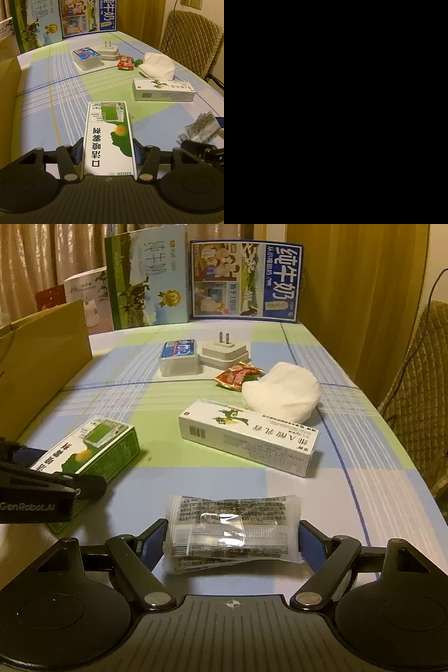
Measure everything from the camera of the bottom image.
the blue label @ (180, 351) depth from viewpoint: 14.3 inches.
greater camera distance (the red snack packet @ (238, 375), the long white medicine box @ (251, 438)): The red snack packet.
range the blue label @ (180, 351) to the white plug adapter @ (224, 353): 2.6 inches.
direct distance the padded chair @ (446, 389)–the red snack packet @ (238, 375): 24.2 inches.
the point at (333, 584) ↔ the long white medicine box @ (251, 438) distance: 6.4 inches.
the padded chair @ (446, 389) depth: 19.5 inches.
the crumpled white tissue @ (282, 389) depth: 10.7 inches.
